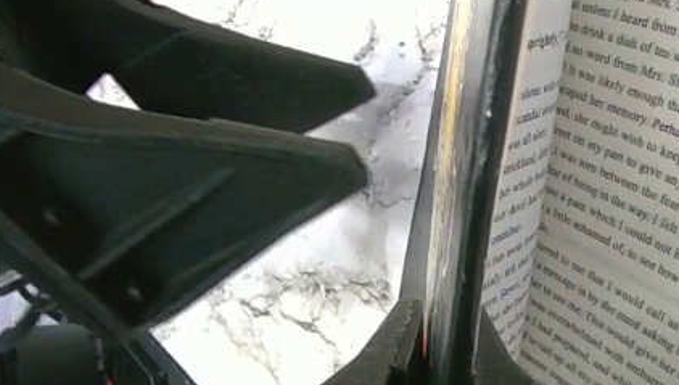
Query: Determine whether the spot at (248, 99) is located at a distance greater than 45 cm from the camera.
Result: No.
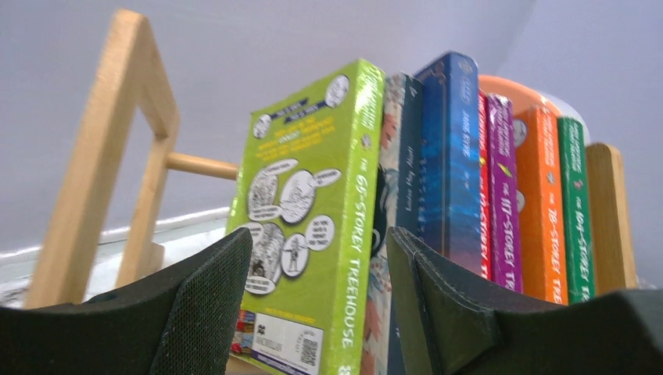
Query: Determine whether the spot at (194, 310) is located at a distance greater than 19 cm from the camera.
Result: No.
